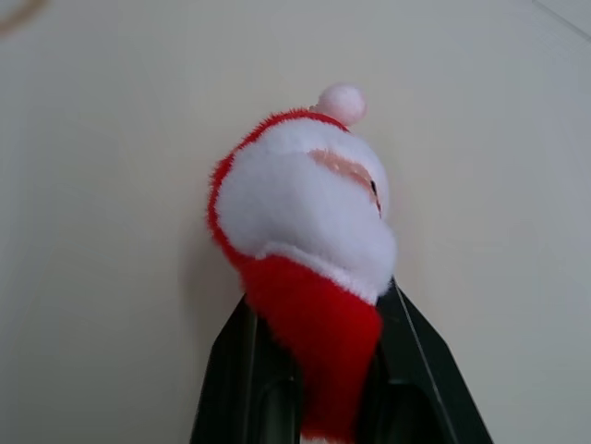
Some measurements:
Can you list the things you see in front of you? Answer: I see a red-and-white Santa plush, dark gripper jaws, a pale surface and part of a blurry tan curve in a corner.
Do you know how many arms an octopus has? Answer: An octopus has eight arms.
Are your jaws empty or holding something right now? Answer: Holding something
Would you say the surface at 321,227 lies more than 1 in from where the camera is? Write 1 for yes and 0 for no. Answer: 1
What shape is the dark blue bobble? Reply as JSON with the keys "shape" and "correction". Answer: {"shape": "round", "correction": "The bobble is pale pinkish-white, not dark blue."}
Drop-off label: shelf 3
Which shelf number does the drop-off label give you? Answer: Shelf 3
